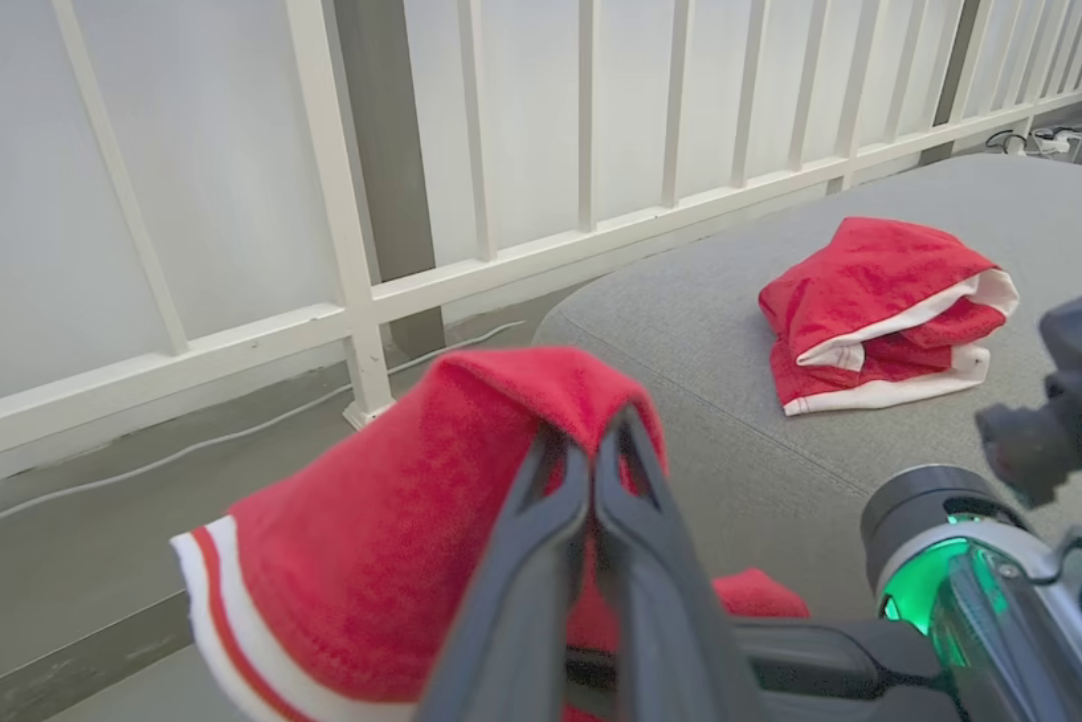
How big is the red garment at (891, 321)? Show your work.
Real span ≈ 14.4 cm
Opposite edges: (874, 219), (906, 402)
Span in the image = sqrt((906 - 874)^2 + (402 - 219)^2) = 186 px
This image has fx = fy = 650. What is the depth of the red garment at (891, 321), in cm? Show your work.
Distance from the camera = focal length * real span / span in the image = 650 * 14.4 / 186 = 50.3 cm
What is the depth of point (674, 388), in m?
0.54
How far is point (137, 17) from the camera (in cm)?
73.9
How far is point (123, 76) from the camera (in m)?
0.76
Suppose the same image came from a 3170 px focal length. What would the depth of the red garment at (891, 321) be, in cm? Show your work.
Distance from the camera = focal length * real span / span in the image = 3170 * 14.4 / 186 = 245.4 cm
